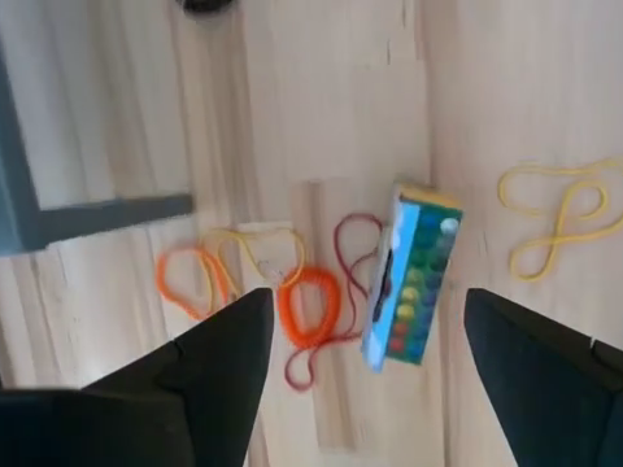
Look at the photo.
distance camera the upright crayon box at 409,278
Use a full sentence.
From the viewpoint of this photo, the upright crayon box at 409,278 is 16.7 centimetres away.
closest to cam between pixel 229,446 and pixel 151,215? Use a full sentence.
Pixel 229,446 and pixel 151,215 differ in depth, and the closer of them is pixel 229,446.
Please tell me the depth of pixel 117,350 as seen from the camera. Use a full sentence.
Measured from the camera, pixel 117,350 is 35.1 centimetres away.
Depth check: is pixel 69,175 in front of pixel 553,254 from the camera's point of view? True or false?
false
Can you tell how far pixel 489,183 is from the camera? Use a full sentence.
The distance from the camera to pixel 489,183 is 25.0 centimetres.
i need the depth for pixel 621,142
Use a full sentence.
The estimated depth of pixel 621,142 from the camera is 22.7 centimetres.
